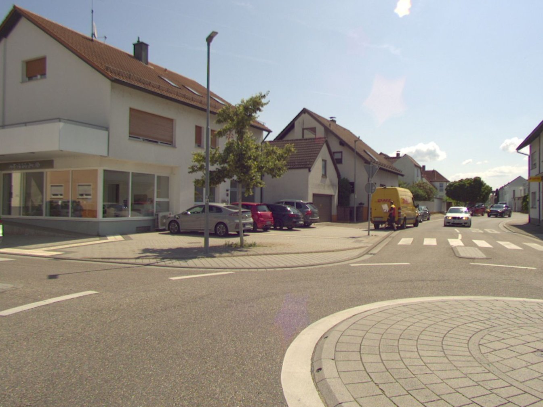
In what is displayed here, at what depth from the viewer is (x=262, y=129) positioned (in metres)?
27.8

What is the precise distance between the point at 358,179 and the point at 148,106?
2079cm

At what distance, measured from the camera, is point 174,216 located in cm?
1931

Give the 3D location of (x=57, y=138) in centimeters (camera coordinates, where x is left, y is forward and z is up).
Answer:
(832, 1607, 248)

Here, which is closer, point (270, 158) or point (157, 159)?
point (270, 158)

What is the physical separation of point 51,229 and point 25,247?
16.5 feet

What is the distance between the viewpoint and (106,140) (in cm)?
1793

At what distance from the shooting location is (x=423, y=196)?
4527cm

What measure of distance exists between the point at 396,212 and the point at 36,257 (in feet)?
60.6

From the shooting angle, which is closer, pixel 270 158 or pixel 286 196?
pixel 270 158

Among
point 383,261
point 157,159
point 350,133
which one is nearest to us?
point 383,261

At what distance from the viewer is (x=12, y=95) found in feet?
70.5

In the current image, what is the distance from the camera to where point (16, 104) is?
21349 mm

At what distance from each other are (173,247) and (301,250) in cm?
446

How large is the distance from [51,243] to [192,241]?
524cm

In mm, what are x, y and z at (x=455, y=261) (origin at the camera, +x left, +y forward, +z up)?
(-4957, 10678, -1528)

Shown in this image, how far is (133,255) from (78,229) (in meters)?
8.43

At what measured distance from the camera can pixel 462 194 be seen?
54.0 meters

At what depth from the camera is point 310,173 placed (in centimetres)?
2791

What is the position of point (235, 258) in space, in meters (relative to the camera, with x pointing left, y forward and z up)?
(0.98, 11.26, -1.48)

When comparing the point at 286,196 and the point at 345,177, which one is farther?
the point at 345,177

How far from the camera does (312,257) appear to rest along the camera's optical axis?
38.6 feet

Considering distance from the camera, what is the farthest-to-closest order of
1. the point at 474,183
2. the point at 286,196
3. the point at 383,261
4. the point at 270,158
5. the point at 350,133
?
1. the point at 474,183
2. the point at 350,133
3. the point at 286,196
4. the point at 270,158
5. the point at 383,261
